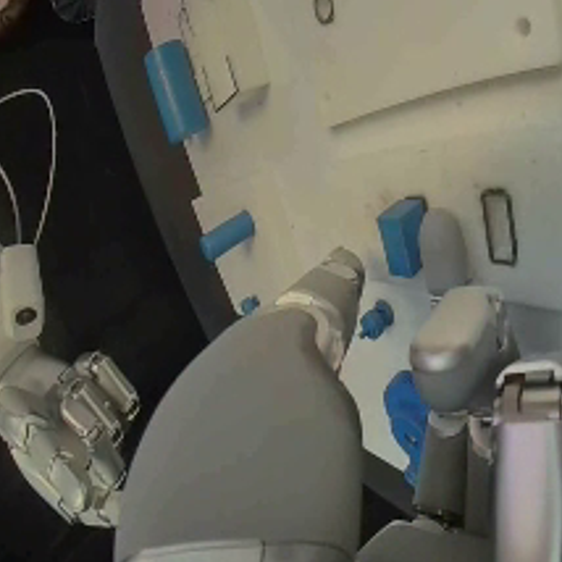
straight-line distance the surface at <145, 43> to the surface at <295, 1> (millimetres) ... 312
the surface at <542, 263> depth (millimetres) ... 102
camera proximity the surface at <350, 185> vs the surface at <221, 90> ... surface at <350, 185>
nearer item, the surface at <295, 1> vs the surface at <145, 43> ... surface at <295, 1>
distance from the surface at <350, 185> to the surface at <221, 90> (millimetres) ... 95
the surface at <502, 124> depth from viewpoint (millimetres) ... 100
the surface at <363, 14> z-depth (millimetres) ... 123
